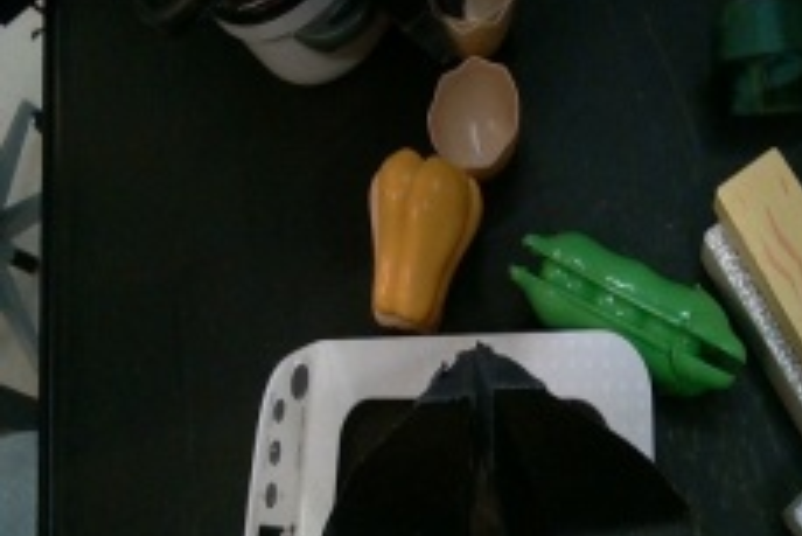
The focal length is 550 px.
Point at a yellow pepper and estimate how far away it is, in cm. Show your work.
Pixel: (425, 215)
Endpoints: (373, 226), (460, 262)
Apparent size = √((460 − 373)² + (262 − 226)²) = 94 px
True size ≈ 4.0 cm
Depth = focal length × true size ÷ apparent size = 550 × 4.0 ÷ 94 = 23.4 cm
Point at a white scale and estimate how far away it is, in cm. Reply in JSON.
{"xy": [306, 404], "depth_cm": 24.8}
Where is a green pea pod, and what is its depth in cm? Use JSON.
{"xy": [688, 341], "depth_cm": 20.4}
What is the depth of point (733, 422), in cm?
20.8
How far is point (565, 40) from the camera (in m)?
0.268
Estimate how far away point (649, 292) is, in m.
0.209
